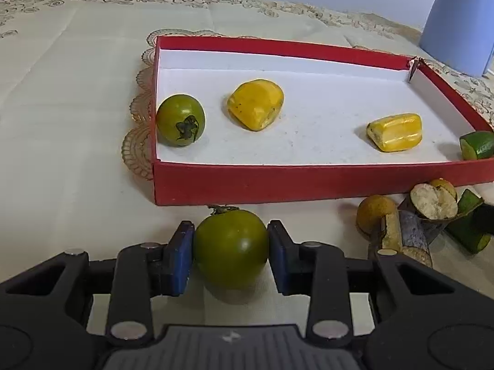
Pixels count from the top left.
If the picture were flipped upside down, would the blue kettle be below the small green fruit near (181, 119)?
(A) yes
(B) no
A

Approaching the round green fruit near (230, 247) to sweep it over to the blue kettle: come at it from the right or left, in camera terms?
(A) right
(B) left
B

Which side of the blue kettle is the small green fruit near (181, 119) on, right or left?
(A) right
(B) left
B

